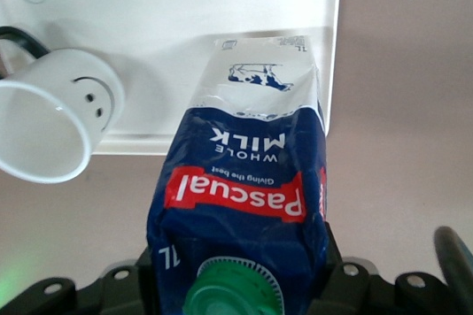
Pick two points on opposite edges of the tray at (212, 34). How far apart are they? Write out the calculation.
Physical size ≈ 26.7 cm
Endpoints: (40, 39), (335, 32)
Size in pixels = √((335 - 40)² + (39 - 32)²) = 295 px
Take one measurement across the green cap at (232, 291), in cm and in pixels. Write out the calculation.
Physical size ≈ 2.8 cm
Endpoints: (189, 291), (274, 291)
Size in pixels = 274 - 189 = 85 px
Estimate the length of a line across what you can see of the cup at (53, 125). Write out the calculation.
Physical size ≈ 11.3 cm
Endpoints: (53, 50), (53, 182)
Size in pixels = 182 - 50 = 132 px
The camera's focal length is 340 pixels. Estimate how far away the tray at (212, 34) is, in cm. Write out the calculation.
Depth = focal length · physical size / size in pixels = 340 · 26.7 / 295 = 30.8 cm
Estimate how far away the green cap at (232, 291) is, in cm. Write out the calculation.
Depth = focal length · physical size / size in pixels = 340 · 2.8 / 85 = 11.2 cm
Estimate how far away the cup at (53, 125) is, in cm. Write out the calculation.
Depth = focal length · physical size / size in pixels = 340 · 11.3 / 132 = 29.1 cm
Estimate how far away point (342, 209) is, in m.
0.415
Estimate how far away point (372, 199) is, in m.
0.405
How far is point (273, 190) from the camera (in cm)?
13.1
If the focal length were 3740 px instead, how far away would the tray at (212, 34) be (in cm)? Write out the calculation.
Depth = focal length · physical size / size in pixels = 3740 · 26.7 / 295 = 338.5 cm
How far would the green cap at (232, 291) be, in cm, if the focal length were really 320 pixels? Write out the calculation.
Depth = focal length · physical size / size in pixels = 320 · 2.8 / 85 = 10.5 cm
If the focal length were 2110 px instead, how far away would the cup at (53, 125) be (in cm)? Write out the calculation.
Depth = focal length · physical size / size in pixels = 2110 · 11.3 / 132 = 180.6 cm
